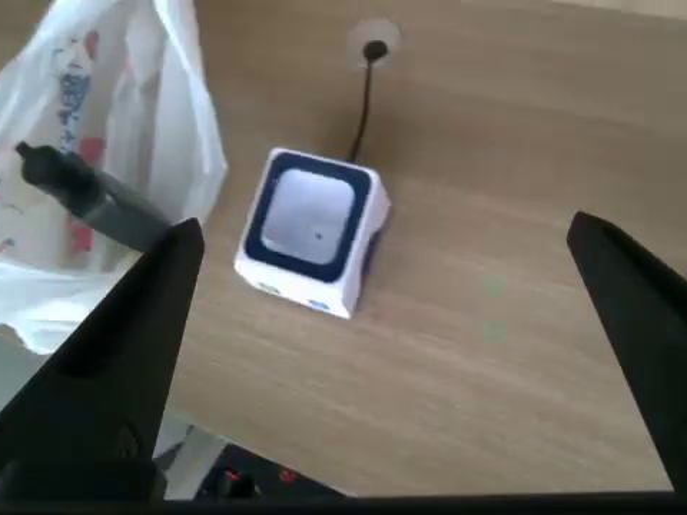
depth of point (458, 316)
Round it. Roughly 38 centimeters.
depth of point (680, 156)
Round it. Roughly 39 centimeters.
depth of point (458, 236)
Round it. Roughly 40 centimeters.
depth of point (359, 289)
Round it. Roughly 39 centimeters.
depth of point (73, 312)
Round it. Roughly 37 centimeters.
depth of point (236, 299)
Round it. Roughly 42 centimeters.
